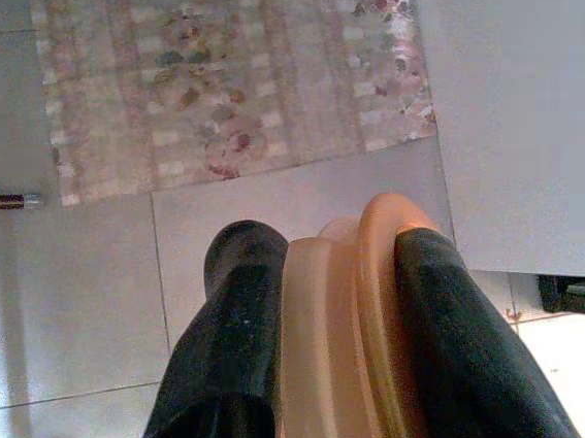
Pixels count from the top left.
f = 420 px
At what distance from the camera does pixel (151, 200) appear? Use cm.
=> 66.5 centimeters
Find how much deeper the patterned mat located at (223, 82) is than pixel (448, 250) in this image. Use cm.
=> 60.7 centimeters
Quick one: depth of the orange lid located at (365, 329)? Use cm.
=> 6.7 centimeters
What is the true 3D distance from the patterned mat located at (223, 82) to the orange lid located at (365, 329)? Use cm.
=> 66.9 centimeters
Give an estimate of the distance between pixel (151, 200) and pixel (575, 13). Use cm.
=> 58.4 centimeters
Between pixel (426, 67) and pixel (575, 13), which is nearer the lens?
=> pixel (575, 13)
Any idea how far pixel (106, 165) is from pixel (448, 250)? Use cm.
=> 67.5 centimeters
